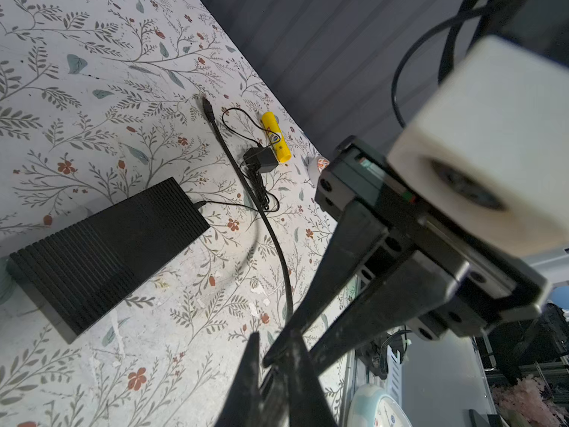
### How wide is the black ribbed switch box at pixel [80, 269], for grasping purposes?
It's about 6.5cm across.

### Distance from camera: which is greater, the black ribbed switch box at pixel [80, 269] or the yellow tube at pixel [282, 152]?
The yellow tube is further.

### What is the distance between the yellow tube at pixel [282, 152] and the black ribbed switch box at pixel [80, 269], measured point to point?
The distance is about 35.6cm.

